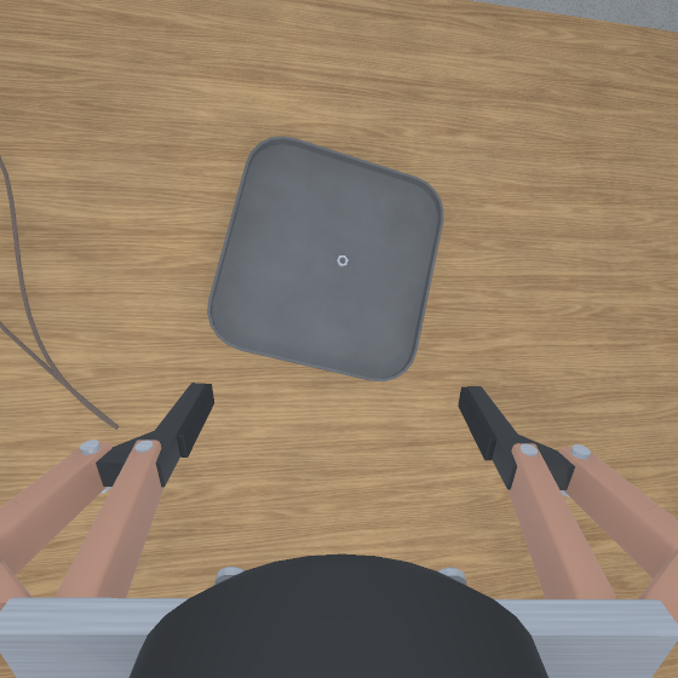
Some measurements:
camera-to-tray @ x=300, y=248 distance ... 36.4 cm
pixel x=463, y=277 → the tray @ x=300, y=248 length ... 16.8 cm
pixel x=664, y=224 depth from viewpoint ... 44.1 cm
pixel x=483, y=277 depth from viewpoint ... 39.7 cm
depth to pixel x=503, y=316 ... 39.7 cm
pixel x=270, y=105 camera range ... 37.4 cm
